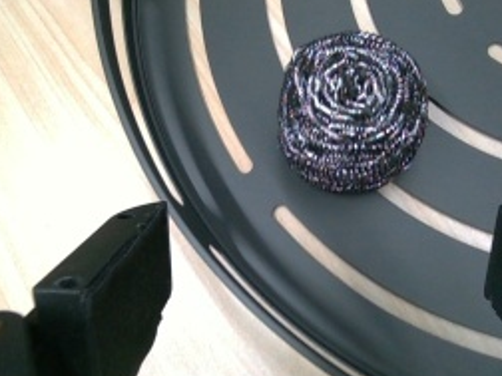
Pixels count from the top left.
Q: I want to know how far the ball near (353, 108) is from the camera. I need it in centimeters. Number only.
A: 15.4
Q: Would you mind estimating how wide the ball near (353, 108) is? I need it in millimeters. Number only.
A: 54
